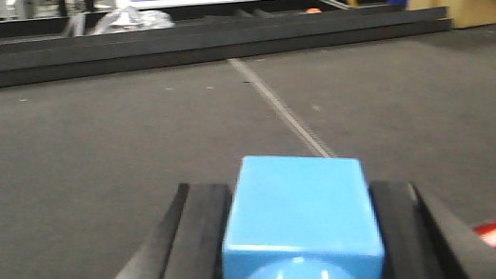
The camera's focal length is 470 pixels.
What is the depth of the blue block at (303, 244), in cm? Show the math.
Real size ≈ 3.0 cm
Edge pixels: (223, 244), (384, 244)
Apparent size = 384 − 223 = 161 px
Distance from the camera = focal length × real size / apparent size = 470 × 3.0 / 161 = 8.8 cm
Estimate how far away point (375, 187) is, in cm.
11.0
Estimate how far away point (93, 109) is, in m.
0.99
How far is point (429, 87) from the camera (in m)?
1.10
